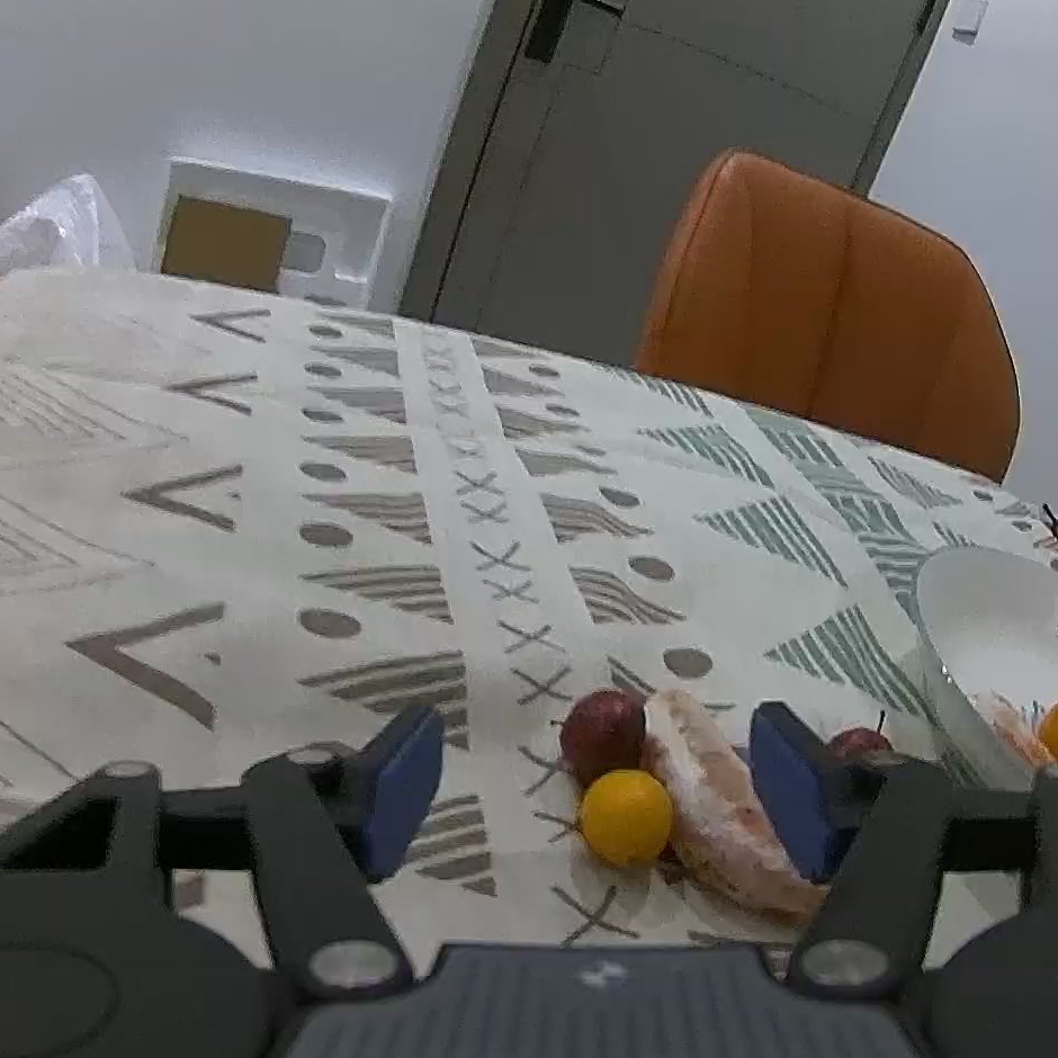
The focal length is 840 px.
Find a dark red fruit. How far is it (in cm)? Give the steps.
Location: (607, 726)
Opposite edges: (561, 750), (644, 718)
Apparent size = √((644 - 561)² + (750 - 718)²) = 89 px
Real size ≈ 2.4 cm
Depth = focal length × real size / apparent size = 840 × 2.4 / 89 = 22.7 cm
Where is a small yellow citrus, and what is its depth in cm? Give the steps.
Location: (625, 813)
Opposite edges: (579, 818), (672, 818)
Apparent size = 672 - 579 = 93 px
Real size ≈ 2.4 cm
Depth = focal length × real size / apparent size = 840 × 2.4 / 93 = 21.7 cm
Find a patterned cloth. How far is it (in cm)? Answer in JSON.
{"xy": [194, 528], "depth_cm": 25.0}
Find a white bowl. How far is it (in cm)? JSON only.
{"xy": [1006, 625], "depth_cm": 36.5}
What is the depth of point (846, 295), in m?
0.813
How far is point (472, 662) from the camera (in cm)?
24.3
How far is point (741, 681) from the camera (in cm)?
28.6
